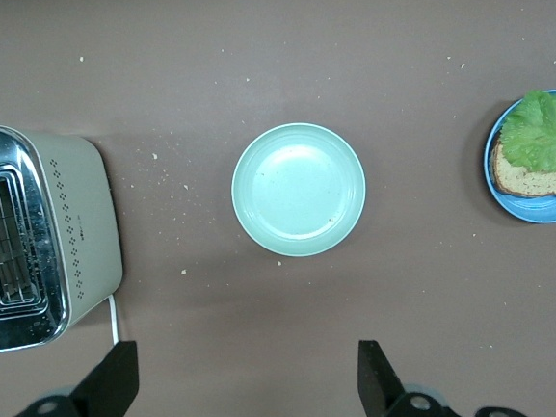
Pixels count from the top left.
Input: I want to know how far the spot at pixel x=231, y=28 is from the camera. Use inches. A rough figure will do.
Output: 22 in or so.
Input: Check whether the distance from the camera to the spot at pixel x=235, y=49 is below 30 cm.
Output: no
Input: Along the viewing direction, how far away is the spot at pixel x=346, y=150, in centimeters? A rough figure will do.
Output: Approximately 55 cm.
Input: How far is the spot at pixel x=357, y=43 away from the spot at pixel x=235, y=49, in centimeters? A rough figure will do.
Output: Estimated: 18 cm.
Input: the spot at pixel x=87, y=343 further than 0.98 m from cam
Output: no
